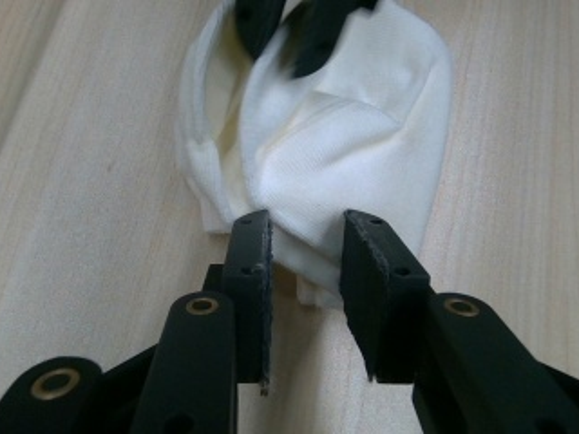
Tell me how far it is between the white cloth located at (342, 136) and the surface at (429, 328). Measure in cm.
4.8 centimeters
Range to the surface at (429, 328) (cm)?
6.8 centimeters
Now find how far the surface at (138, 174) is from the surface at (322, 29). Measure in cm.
7.3 centimeters
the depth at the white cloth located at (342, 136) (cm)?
9.4 centimeters
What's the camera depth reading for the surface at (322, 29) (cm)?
8.3 centimeters
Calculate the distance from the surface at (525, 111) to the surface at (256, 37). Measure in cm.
11.7 centimeters
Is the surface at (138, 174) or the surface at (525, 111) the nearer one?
the surface at (138, 174)
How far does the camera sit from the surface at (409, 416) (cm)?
11.9 centimeters
